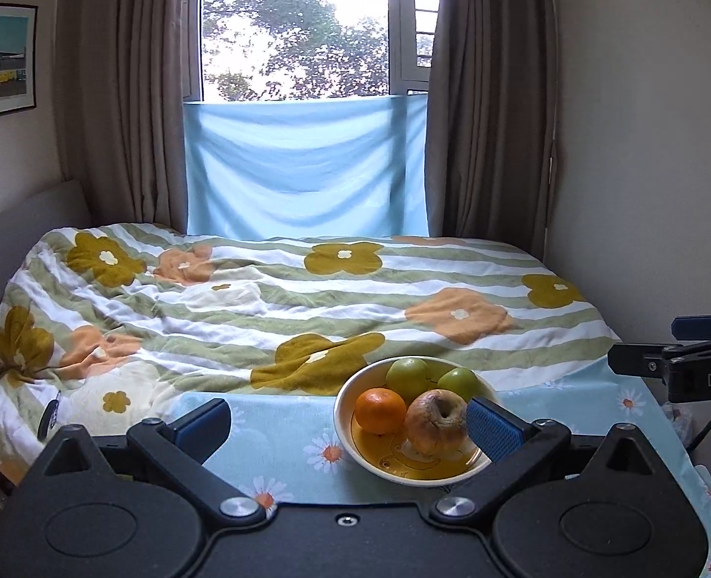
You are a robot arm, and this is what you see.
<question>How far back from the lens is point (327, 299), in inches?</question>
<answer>40.7in.</answer>
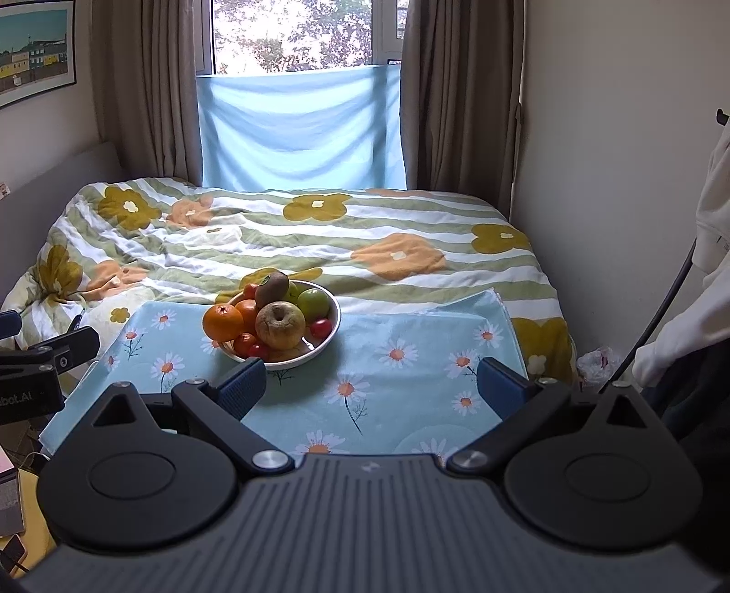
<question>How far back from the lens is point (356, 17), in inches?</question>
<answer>50.9in.</answer>
